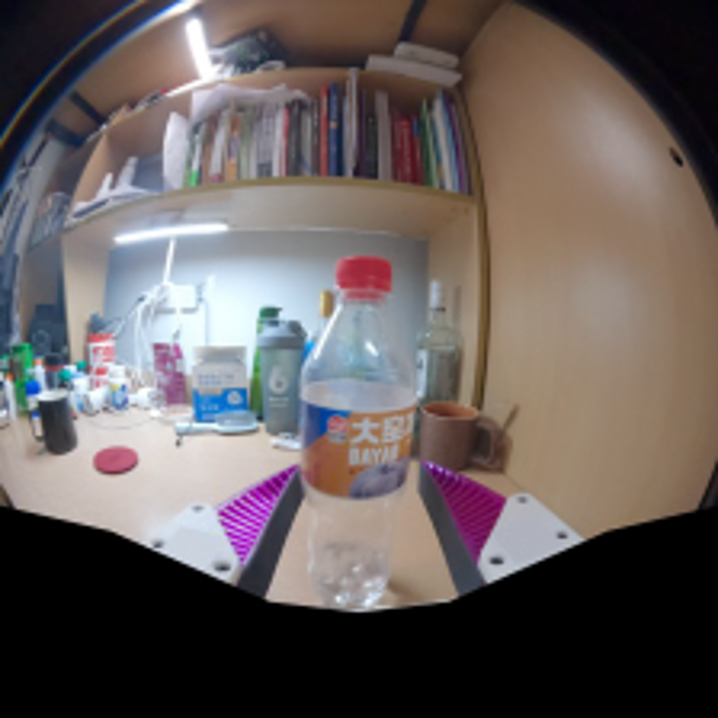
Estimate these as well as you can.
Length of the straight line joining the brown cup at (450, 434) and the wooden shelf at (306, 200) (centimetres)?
49.4 cm

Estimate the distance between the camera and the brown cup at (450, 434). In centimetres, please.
40.8 cm

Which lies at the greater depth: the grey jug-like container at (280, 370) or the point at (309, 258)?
The point at (309, 258)

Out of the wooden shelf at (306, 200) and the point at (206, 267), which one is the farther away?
The point at (206, 267)

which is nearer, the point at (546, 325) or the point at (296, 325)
The point at (546, 325)

